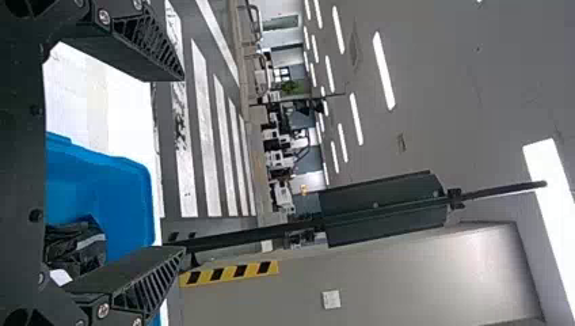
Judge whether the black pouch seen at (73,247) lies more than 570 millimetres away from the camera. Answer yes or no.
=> no
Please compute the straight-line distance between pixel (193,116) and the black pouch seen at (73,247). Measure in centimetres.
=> 319.0 centimetres
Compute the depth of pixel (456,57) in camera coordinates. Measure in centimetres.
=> 275.2 centimetres
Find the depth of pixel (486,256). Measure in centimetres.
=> 225.4 centimetres
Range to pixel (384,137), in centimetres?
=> 522.3 centimetres
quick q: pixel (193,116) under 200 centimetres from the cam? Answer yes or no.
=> no
